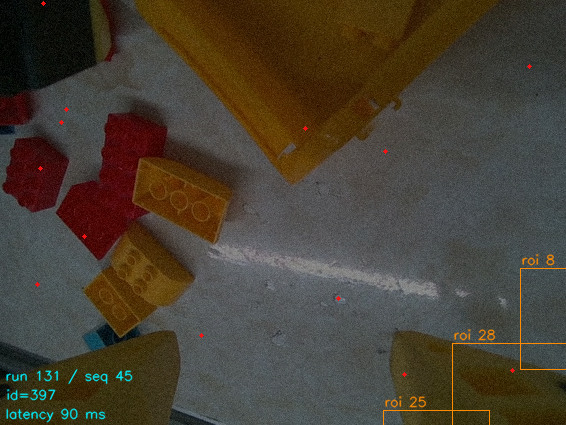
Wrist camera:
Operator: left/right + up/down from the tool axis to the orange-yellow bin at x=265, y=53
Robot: 10 millimeters left and 70 millimeters up in the gripper's own frame.
